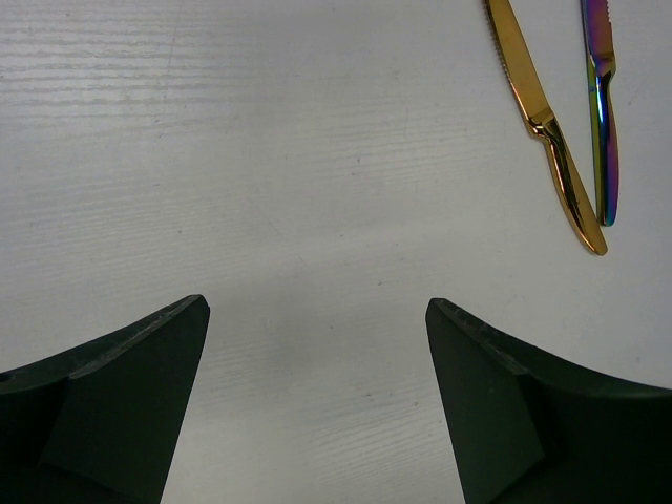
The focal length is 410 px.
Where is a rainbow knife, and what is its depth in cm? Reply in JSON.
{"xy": [601, 57], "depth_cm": 26.1}
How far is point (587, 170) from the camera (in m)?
0.277
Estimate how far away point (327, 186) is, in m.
0.231
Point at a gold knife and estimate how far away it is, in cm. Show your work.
Location: (538, 114)
Opposite edges: (531, 133), (557, 122)
Apparent size = sqrt((557 - 531)^2 + (133 - 122)^2) = 28 px
True size: about 1.8 cm
Distance from the camera = focal length * true size / apparent size = 410 * 1.8 / 28 = 26.4 cm
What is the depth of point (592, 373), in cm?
7.9
